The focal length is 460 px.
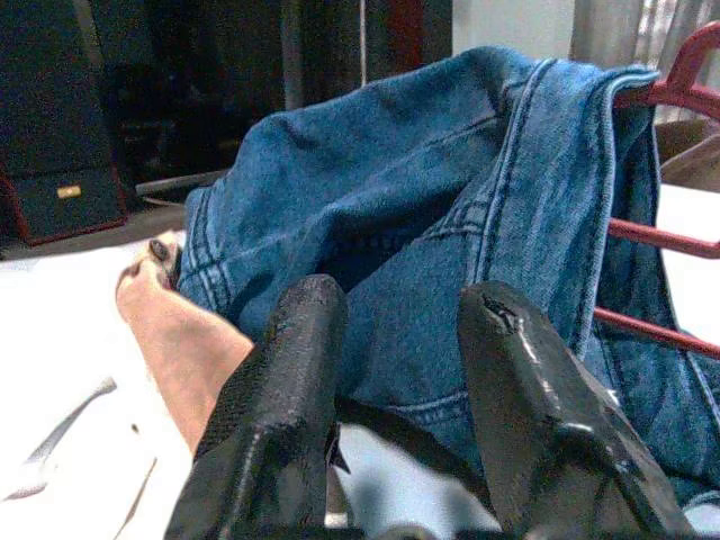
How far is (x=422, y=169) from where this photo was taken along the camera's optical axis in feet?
0.633

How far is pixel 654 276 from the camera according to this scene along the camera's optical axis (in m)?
0.216

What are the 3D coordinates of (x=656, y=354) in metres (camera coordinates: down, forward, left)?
(0.041, 0.216, -0.140)

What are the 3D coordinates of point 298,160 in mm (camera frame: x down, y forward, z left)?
(-56, 233, 33)

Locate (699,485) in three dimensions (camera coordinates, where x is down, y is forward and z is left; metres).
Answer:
(0.093, 0.197, -0.145)

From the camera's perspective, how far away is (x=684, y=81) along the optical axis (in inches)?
5.92

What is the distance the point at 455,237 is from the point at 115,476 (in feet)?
0.614

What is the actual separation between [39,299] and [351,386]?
1.265ft

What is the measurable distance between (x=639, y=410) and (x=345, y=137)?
189 millimetres

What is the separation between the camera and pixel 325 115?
0.744 feet

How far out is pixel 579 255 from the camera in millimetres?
140

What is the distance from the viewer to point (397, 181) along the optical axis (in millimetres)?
195

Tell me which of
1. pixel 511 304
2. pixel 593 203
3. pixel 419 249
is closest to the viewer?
pixel 511 304

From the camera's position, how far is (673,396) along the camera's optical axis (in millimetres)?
206

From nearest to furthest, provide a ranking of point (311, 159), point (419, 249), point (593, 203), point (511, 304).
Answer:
point (511, 304) < point (593, 203) < point (419, 249) < point (311, 159)

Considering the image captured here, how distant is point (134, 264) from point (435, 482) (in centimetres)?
17.8

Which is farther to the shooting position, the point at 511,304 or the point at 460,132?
the point at 460,132

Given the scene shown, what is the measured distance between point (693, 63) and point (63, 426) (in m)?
0.317

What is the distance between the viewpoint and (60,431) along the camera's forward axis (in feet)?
0.779

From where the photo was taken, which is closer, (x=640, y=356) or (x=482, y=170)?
(x=482, y=170)

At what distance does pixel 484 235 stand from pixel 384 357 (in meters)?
0.069

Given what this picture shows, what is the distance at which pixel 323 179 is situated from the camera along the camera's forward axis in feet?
0.743
